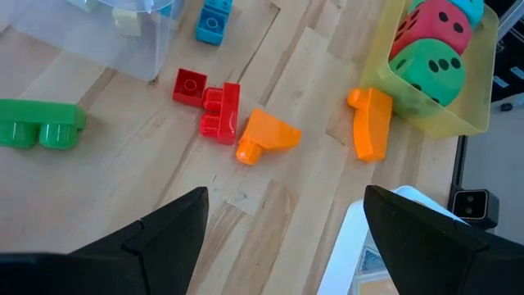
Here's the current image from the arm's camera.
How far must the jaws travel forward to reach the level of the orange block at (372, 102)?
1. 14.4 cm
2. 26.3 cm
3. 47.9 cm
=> 2.
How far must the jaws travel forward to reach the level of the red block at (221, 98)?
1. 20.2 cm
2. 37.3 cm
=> 1.
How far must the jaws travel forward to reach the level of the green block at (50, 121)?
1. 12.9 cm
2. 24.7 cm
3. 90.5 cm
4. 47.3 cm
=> 1.
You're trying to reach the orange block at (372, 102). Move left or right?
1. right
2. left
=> 1.
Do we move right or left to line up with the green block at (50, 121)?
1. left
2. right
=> 1.
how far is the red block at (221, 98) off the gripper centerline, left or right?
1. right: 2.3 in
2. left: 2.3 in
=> 2.
